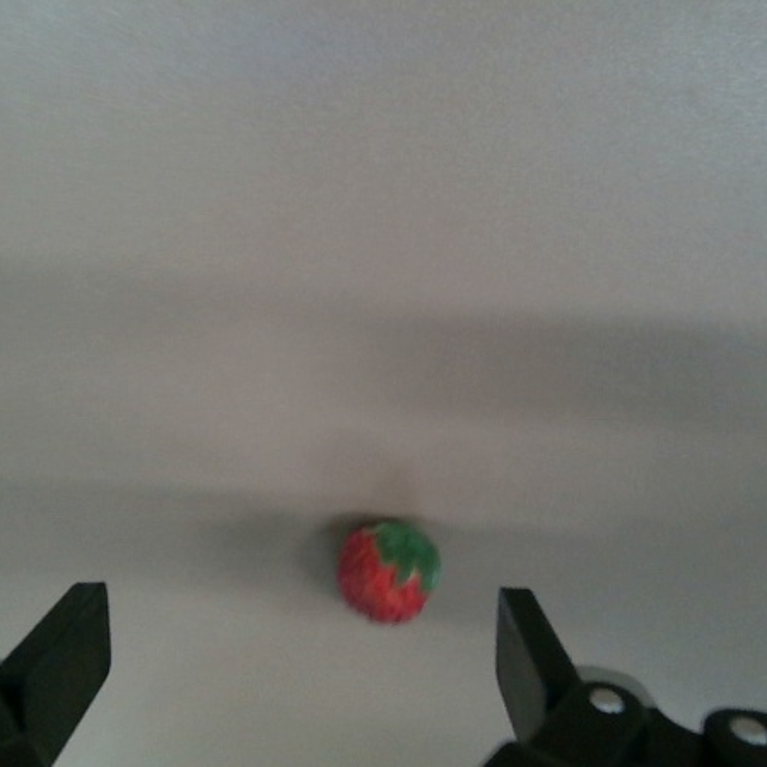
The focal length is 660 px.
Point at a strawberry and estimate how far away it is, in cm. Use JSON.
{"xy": [388, 571], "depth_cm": 21.3}
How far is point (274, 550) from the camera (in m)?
0.231
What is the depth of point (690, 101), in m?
0.188
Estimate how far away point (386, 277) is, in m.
0.204
